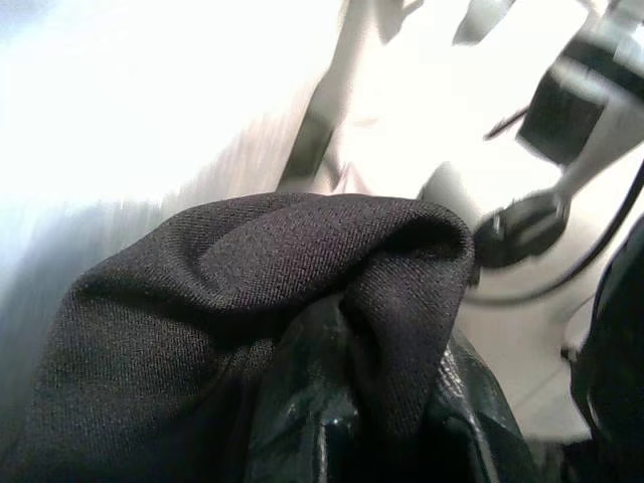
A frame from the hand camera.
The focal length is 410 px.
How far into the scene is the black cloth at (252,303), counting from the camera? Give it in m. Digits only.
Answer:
0.074
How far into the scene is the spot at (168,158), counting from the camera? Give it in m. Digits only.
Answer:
0.149
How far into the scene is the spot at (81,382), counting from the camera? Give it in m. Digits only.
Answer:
0.076
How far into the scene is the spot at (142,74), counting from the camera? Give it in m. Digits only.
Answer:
0.122
